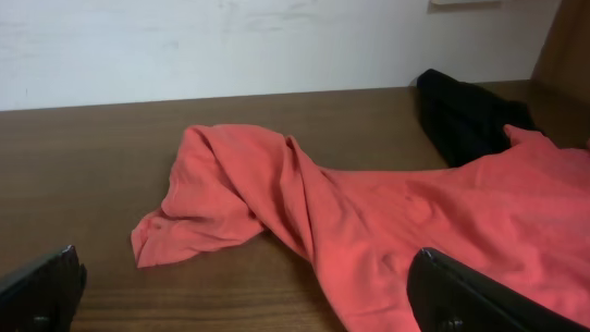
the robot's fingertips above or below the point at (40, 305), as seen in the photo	above
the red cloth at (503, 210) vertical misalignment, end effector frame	down: 4.5 inches
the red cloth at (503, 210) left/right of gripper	right
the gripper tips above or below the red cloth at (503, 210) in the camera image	below
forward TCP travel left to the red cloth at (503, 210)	7.1 inches
